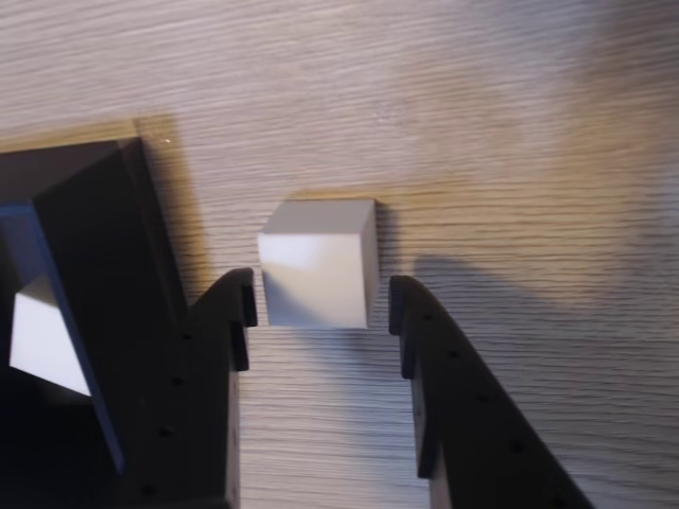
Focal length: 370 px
**Question:** Depth reading at the white block at pixel <319, 265>? Give it in centimetres.
**Answer:** 12.3 cm

**Question:** How far from the camera would you say the black box at pixel <107, 244> is? Give it in centimetres.
**Answer:** 14.9 cm

**Question:** Is it the case that the spot at pixel <336, 348> is closer to the camera than the tabletop at pixel <509, 117>? True or false?
**Answer:** False

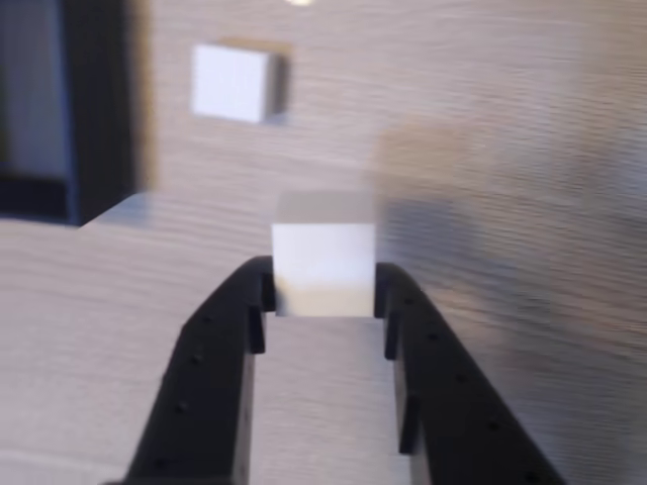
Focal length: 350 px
**Question:** Depth reading at the spot at pixel <308, 67>? Give it in centimetres.
**Answer:** 21.1 cm

**Question:** How far from the camera would you say the spot at pixel <224, 252> is? Give it in centimetres.
**Answer:** 22.5 cm

**Question:** Is it the case that the spot at pixel <35, 243> is closer to the camera than the spot at pixel <631, 249>? True or false?
**Answer:** False

